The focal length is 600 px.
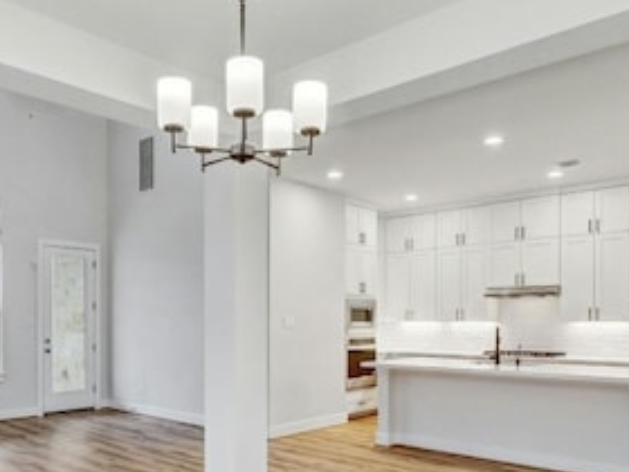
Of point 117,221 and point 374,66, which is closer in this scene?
point 374,66

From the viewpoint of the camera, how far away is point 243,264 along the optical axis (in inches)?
165

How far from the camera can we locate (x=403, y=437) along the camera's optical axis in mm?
5963

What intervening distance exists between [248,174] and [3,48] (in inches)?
68.0

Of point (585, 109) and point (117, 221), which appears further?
point (117, 221)

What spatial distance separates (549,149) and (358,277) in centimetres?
298

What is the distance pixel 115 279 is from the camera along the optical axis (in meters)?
8.47

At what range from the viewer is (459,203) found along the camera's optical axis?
832 cm

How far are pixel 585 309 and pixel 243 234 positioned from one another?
4.82 m

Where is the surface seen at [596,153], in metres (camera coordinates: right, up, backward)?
(2.66, 0.72, -6.17)

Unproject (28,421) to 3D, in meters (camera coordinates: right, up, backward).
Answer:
(-3.70, -2.39, -7.10)

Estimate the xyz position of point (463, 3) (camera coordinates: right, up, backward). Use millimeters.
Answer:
(731, 1134, -3315)

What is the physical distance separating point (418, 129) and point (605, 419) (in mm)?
2826

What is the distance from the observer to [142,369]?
25.8 ft

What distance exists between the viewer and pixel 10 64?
3137mm

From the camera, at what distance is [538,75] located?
4.24m

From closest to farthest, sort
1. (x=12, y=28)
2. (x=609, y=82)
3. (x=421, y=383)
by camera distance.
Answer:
(x=12, y=28), (x=609, y=82), (x=421, y=383)

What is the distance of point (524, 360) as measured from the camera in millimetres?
7152

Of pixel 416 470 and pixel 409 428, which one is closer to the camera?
pixel 416 470

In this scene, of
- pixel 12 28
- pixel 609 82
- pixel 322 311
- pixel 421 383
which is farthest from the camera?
pixel 322 311

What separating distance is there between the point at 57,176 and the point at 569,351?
7097 millimetres

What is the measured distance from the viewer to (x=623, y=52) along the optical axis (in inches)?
156

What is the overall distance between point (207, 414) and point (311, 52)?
254 centimetres
